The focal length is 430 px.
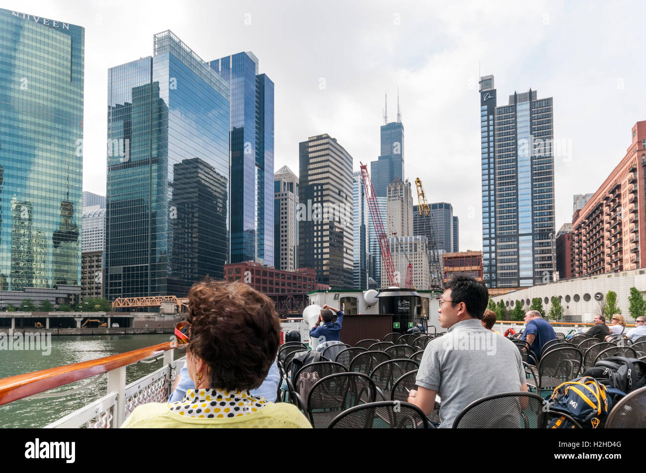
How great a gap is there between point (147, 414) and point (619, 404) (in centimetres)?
242

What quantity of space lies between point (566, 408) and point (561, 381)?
3.76m

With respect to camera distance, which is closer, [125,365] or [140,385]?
[125,365]

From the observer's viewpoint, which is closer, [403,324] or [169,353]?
[169,353]

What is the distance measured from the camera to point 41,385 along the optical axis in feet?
7.02

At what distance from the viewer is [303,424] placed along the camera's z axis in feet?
5.06

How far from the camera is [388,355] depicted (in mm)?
5262

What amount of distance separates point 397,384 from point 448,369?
771 millimetres

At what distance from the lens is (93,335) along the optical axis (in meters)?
78.9

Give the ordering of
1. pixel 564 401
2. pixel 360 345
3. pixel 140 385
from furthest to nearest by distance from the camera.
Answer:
pixel 360 345 → pixel 140 385 → pixel 564 401

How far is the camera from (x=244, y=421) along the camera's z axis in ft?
4.85

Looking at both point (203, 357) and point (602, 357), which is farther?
point (602, 357)

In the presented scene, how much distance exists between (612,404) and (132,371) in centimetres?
3815

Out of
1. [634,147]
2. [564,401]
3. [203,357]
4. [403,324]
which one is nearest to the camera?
[203,357]

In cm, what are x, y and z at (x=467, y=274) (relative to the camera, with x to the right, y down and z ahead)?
(109, 29, 328)

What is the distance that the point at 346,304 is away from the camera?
2022cm

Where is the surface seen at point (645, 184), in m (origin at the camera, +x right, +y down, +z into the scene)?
(54.86, -8.87, 73.50)

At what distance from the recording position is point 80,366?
2717 millimetres

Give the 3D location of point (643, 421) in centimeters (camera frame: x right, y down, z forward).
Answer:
(177, 102, 239)

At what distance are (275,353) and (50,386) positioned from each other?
4.47ft

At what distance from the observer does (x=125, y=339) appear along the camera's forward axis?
69938mm

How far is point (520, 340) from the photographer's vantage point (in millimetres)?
7676
